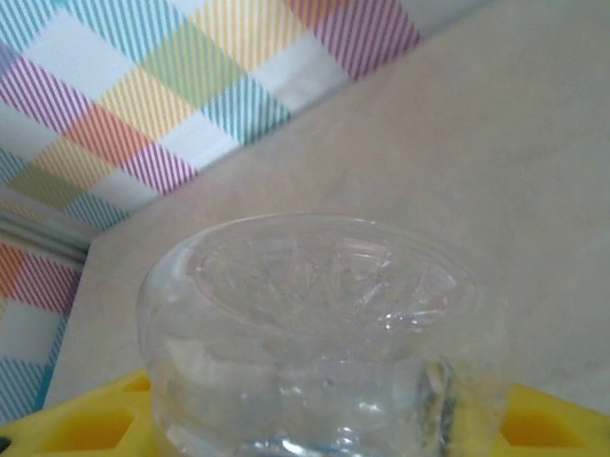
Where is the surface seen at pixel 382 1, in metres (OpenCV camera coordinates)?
(0.075, -0.219, 0.429)

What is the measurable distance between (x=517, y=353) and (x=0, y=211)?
770 millimetres

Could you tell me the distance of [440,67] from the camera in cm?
42.3

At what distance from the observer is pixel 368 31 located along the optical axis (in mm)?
456

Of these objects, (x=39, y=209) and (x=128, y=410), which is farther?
(x=39, y=209)

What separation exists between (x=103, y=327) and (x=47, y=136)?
26.9cm

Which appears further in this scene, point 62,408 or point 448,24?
point 448,24

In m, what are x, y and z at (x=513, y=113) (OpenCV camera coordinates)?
(0.163, -0.090, 0.352)

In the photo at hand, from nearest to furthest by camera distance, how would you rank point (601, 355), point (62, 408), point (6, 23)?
point (62, 408)
point (601, 355)
point (6, 23)

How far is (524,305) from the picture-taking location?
28.8 cm

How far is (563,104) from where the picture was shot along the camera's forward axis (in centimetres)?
32.8

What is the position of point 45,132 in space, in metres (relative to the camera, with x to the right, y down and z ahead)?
(-0.339, -0.126, 0.579)

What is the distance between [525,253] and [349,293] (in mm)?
227

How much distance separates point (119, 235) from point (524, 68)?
615mm

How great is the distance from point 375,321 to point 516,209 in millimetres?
242

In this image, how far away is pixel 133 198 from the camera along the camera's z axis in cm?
69.9

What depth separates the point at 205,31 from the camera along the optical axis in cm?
45.7

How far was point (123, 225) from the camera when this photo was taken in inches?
28.58

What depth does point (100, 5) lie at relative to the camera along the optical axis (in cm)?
43.1

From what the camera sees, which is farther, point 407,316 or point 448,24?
point 448,24

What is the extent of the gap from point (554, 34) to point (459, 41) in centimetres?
8.7

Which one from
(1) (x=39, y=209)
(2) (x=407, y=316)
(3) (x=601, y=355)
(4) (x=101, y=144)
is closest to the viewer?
(2) (x=407, y=316)

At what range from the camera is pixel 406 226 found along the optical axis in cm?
37.2
